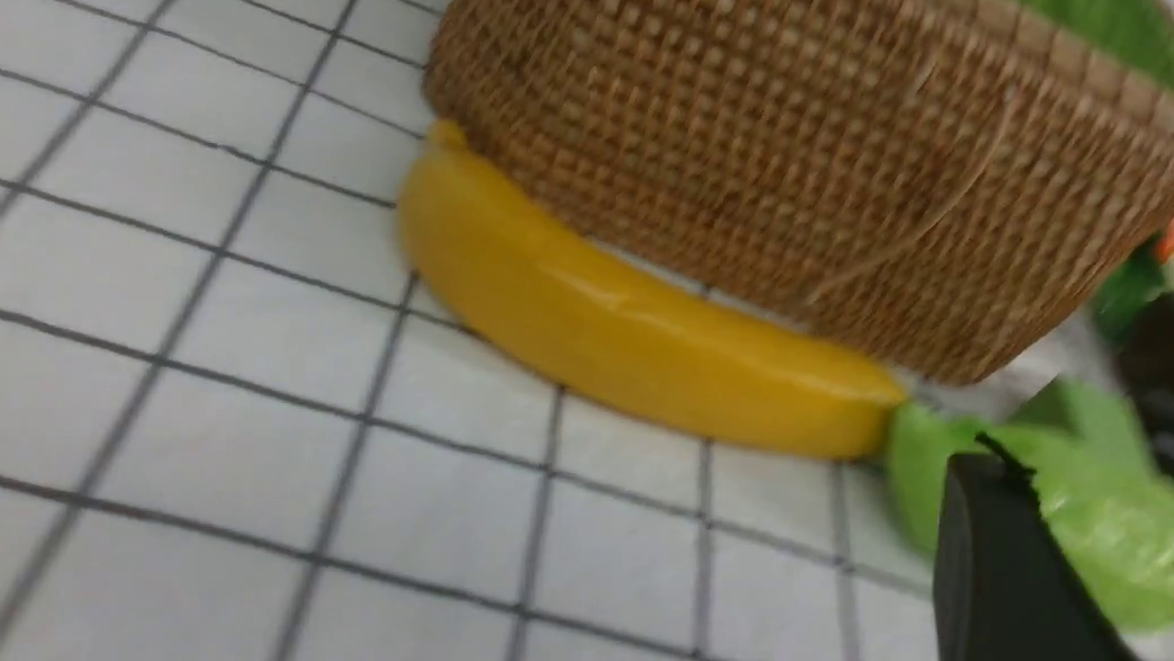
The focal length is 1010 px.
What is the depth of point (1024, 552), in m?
0.094
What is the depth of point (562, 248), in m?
0.272
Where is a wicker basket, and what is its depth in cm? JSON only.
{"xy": [772, 109], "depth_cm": 29.9}
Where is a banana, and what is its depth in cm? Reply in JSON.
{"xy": [624, 336], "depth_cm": 27.2}
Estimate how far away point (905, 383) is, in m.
0.366
